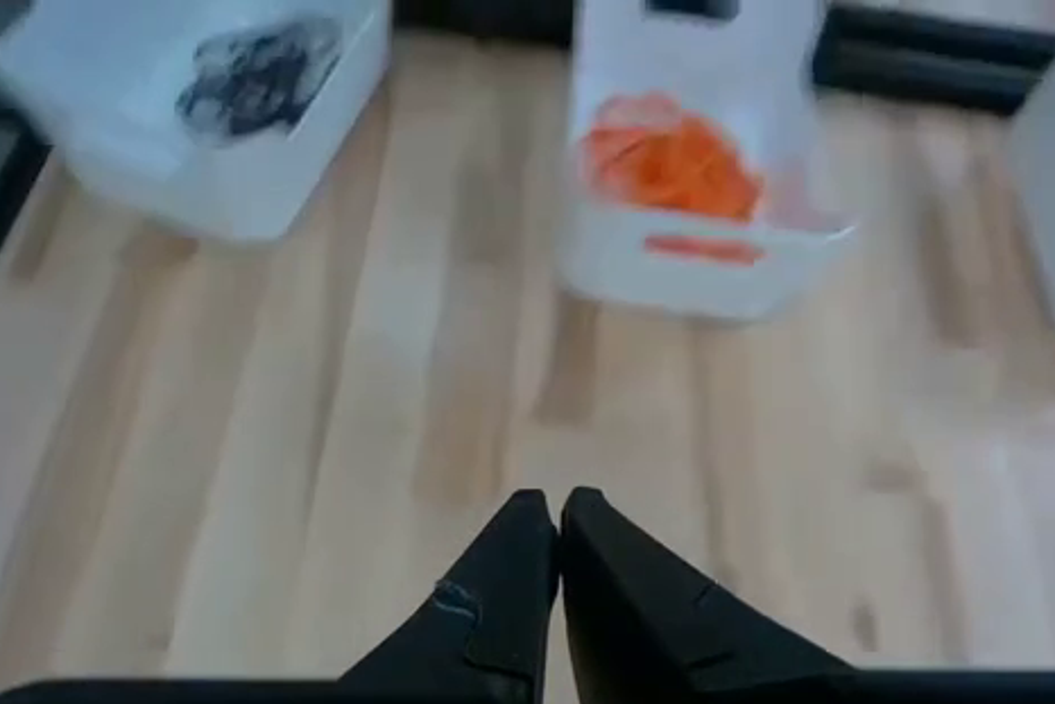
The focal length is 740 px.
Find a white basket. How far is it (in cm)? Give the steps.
Position in the image: (96, 55)
Edge pixels: (35, 121), (354, 121)
Span in the image = 354 − 35 = 319 px
Actual span ≈ 16.1 cm
Depth = focal length × actual span / span in the image = 740 × 16.1 / 319 = 37.3 cm
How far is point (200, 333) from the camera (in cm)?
37.1
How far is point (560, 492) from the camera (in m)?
0.35
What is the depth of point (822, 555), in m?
0.35
